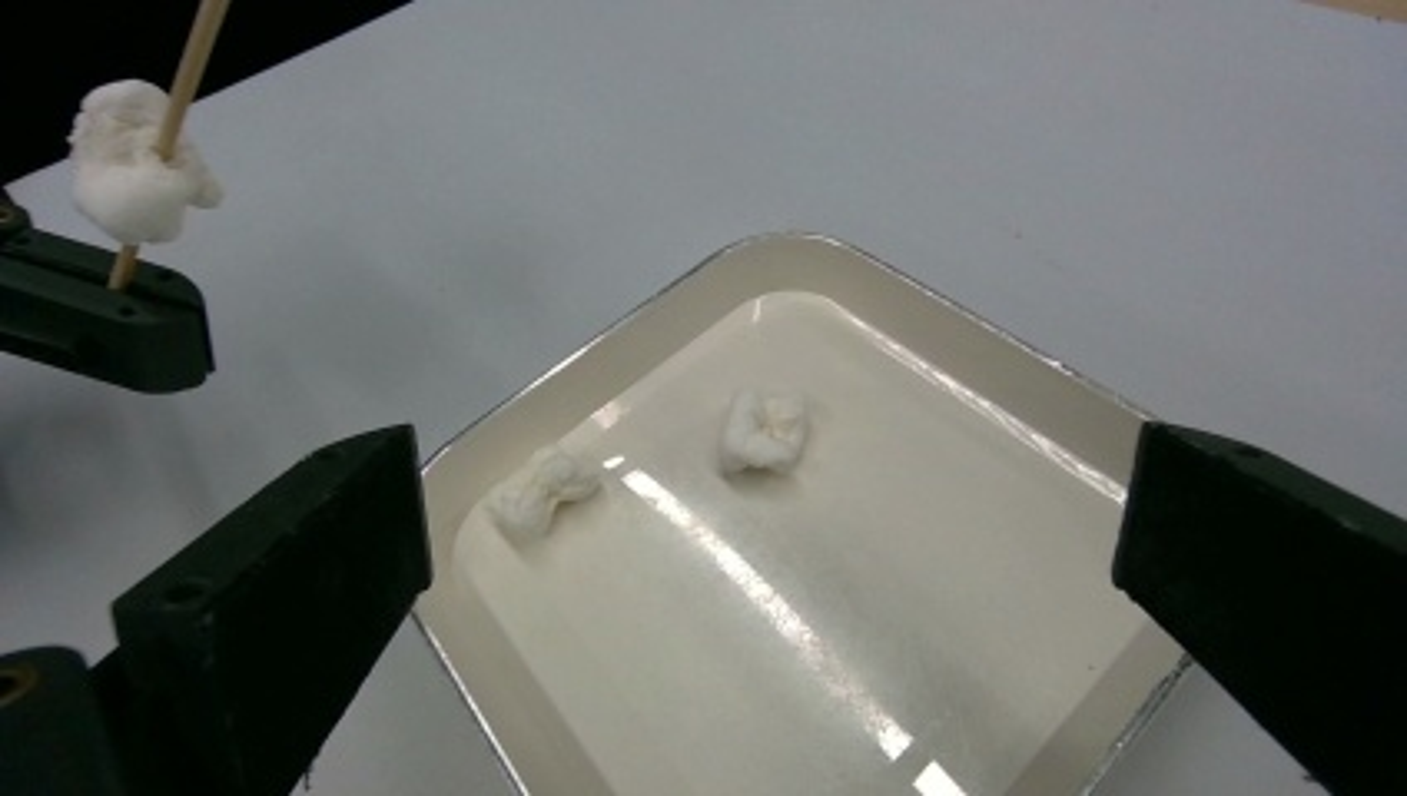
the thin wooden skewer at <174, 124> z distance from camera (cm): 13.0
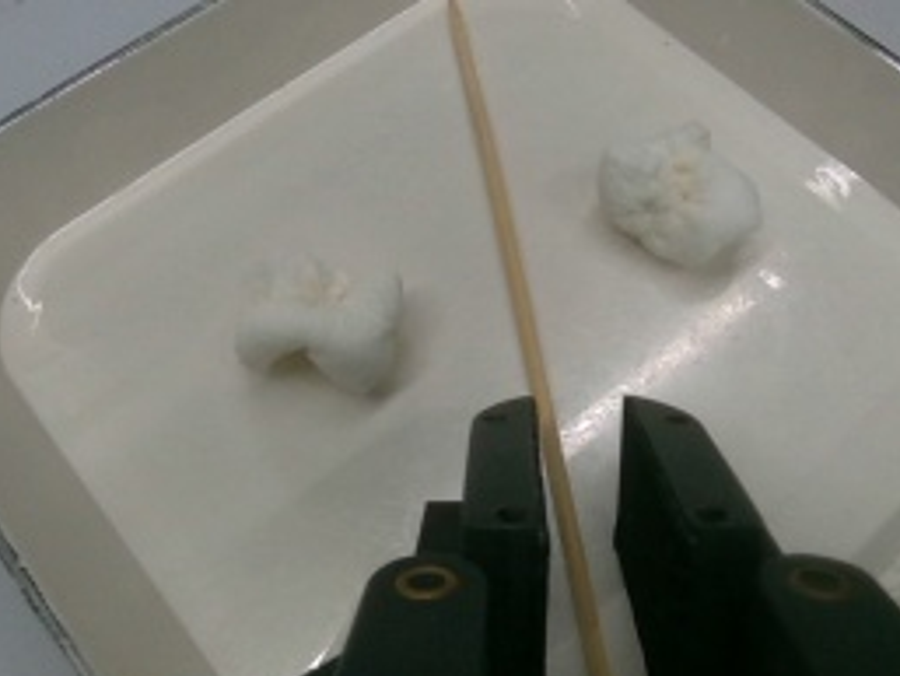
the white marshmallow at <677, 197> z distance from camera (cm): 12.1
